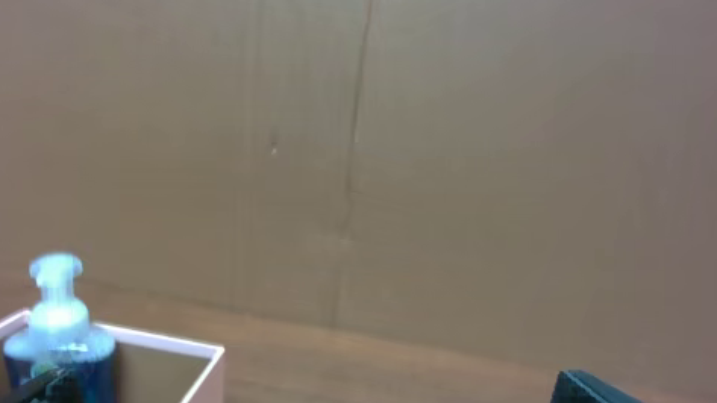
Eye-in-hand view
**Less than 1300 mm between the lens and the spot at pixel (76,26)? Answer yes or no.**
yes

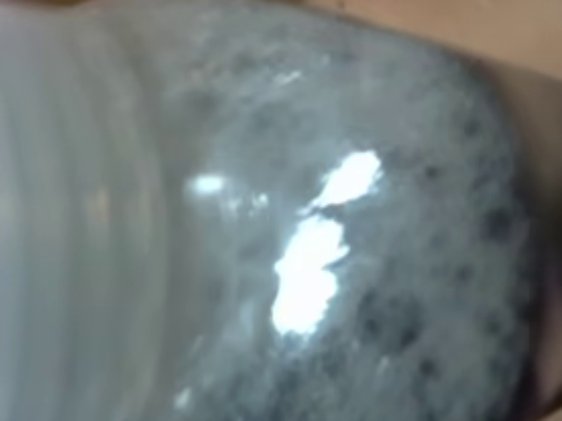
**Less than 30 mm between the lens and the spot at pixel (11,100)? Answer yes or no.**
no

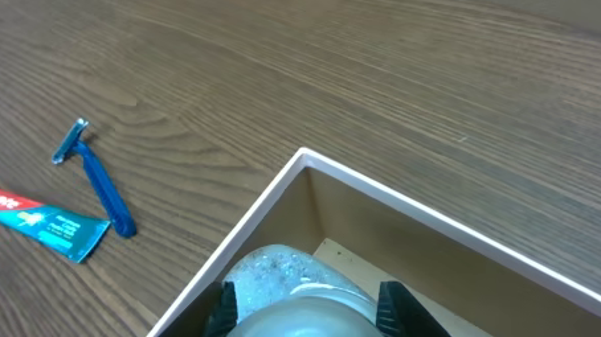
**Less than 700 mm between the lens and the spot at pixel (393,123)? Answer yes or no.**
yes

